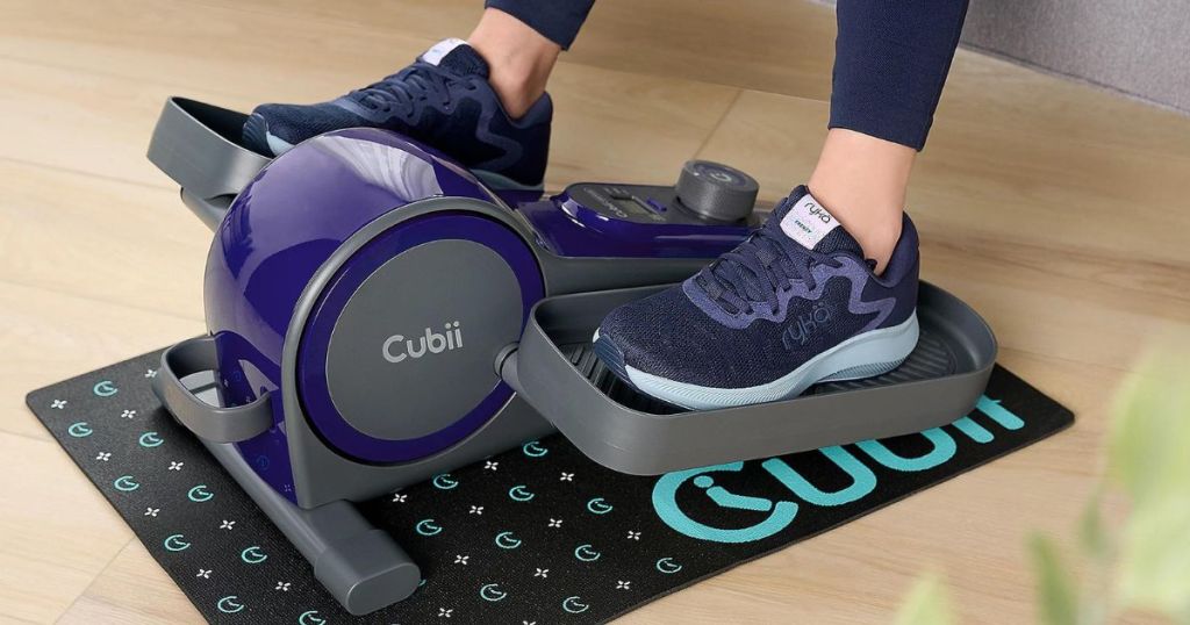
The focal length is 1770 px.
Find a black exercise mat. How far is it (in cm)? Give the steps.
Position in the image: (506, 510)
Edge pixels: (128, 517), (1070, 417)
Apparent size = sqrt((1070 - 128)^2 + (517 - 417)^2) = 947 px
True size ≈ 72.3 cm
Depth = focal length * true size / apparent size = 1770 * 72.3 / 947 = 135.1 cm
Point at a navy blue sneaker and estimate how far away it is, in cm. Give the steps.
Position in the image: (771, 316)
Edge pixels: (606, 364), (915, 275)
Apparent size = sqrt((915 - 606)^2 + (364 - 275)^2) = 322 px
True size ≈ 24.9 cm
Depth = focal length * true size / apparent size = 1770 * 24.9 / 322 = 136.9 cm
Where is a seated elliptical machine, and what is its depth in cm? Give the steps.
Position in the image: (464, 330)
Edge pixels: (208, 311), (988, 372)
Apparent size = sqrt((988 - 208)^2 + (372 - 311)^2) = 782 px
True size ≈ 57.5 cm
Depth = focal length * true size / apparent size = 1770 * 57.5 / 782 = 130.1 cm
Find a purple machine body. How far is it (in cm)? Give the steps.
Position in the image: (329, 220)
Edge pixels: (209, 324), (743, 224)
Apparent size = sqrt((743 - 209)^2 + (324 - 224)^2) = 543 px
True size ≈ 39.3 cm
Depth = focal length * true size / apparent size = 1770 * 39.3 / 543 = 128.1 cm
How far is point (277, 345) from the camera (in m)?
1.24
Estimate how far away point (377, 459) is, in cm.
132.1
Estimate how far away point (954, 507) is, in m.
1.40
